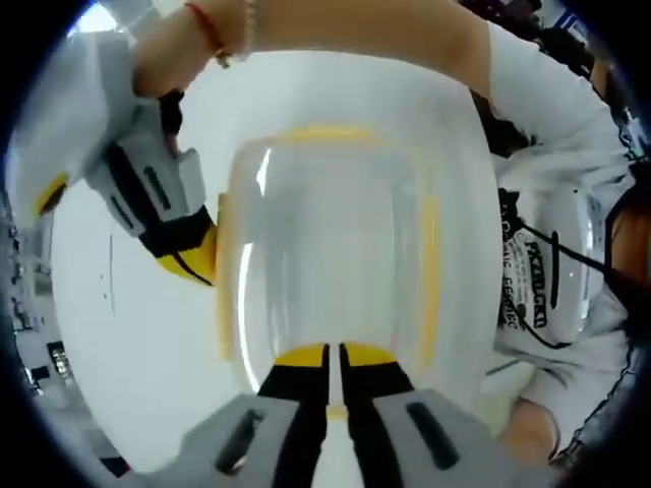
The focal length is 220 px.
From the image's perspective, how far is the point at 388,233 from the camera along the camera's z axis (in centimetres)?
20.4

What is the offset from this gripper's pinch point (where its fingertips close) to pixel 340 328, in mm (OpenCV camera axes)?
(12, 33, 74)

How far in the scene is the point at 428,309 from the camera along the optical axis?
0.20 m

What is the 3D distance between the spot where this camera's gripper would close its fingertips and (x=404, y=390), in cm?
7.4

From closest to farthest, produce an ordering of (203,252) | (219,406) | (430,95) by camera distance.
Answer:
(203,252) → (219,406) → (430,95)

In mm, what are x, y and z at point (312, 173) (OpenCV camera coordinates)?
(-18, -70, 209)

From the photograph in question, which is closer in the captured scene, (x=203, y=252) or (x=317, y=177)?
(x=203, y=252)

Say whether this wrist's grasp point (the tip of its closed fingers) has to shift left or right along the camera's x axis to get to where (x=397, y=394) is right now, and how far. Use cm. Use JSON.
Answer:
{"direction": "right", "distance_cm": 2.4}

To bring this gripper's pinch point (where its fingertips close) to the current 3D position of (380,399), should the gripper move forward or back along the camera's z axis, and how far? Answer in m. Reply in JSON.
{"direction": "back", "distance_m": 0.072}

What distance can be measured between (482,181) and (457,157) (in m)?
0.04

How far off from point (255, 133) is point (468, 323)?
32.8 centimetres

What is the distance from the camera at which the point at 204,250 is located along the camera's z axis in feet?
0.37

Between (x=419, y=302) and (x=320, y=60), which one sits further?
(x=320, y=60)

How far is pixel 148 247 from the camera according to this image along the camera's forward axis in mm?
101

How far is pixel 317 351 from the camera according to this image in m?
0.09

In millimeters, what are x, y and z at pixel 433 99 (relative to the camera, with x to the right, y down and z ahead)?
(140, -194, 216)

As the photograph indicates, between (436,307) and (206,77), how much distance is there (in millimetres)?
457

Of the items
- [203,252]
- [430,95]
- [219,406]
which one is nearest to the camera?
[203,252]

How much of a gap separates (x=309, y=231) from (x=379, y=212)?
0.07 metres

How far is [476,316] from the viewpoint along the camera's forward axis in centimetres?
19.7

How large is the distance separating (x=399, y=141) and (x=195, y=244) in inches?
8.57

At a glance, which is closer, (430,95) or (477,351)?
(477,351)

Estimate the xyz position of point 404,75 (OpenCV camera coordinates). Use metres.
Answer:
(0.104, -0.234, 0.219)

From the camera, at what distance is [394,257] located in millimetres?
202

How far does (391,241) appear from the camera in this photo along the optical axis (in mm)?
203

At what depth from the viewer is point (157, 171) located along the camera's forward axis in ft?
0.23

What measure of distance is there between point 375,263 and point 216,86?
0.33 m
